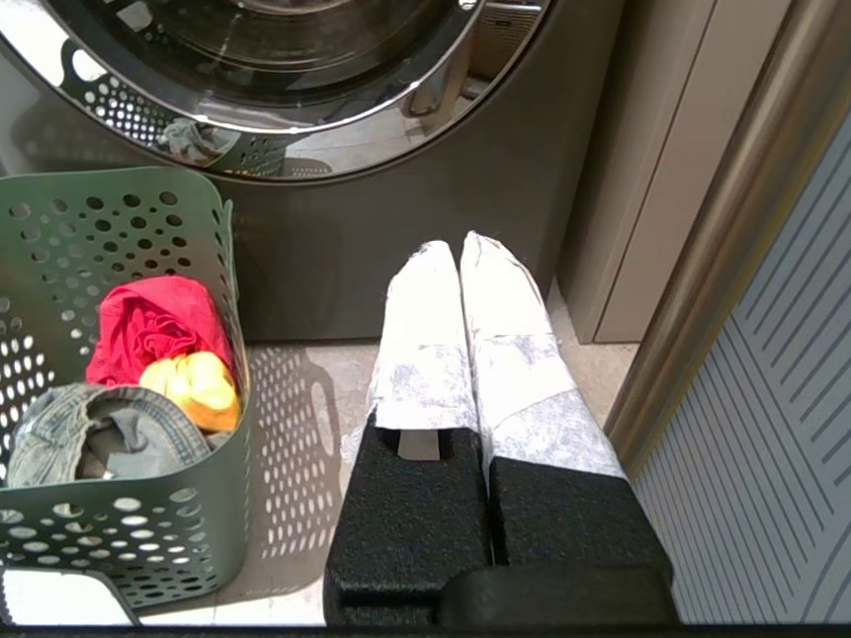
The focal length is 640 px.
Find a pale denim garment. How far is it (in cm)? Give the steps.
Position in the image: (97, 432)
Edges: (13, 438), (193, 424)
Size in pixels = √((193 - 13)² + (438 - 424)²) = 181 px
True size ≈ 17.6 cm
Depth = focal length × true size / size in pixels = 640 × 17.6 / 181 = 62.2 cm
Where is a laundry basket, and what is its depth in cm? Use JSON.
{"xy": [31, 244], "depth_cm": 68.1}
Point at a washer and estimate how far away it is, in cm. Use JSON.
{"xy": [351, 66], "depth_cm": 60.4}
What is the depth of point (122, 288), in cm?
71.4
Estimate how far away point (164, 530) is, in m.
0.489
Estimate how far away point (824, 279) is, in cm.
30.6
